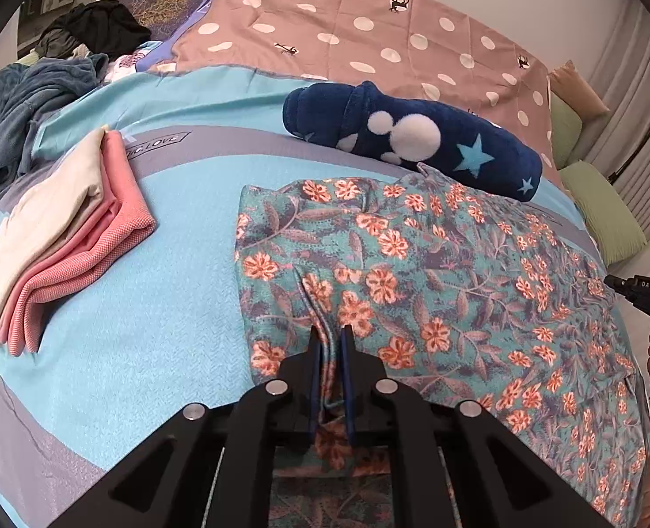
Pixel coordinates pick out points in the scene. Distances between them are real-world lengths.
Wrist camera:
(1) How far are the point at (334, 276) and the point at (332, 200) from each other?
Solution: The segment joining the point at (334, 276) and the point at (332, 200) has a length of 6 cm.
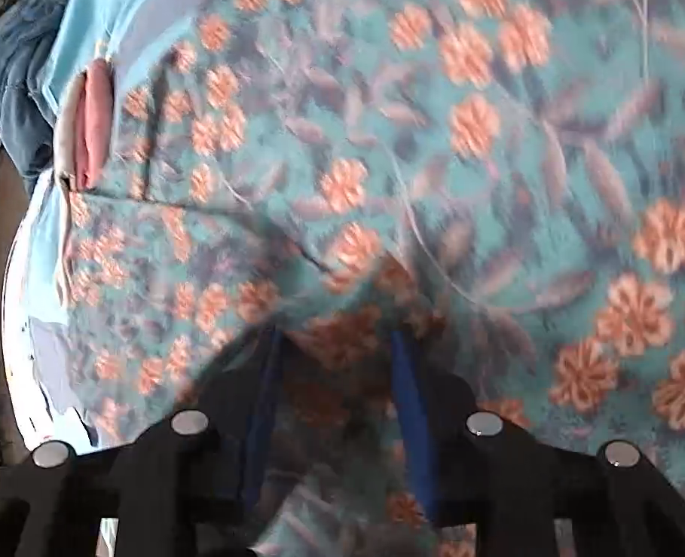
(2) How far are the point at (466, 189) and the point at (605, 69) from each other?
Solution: The segment joining the point at (466, 189) and the point at (605, 69) has a length of 6 cm.
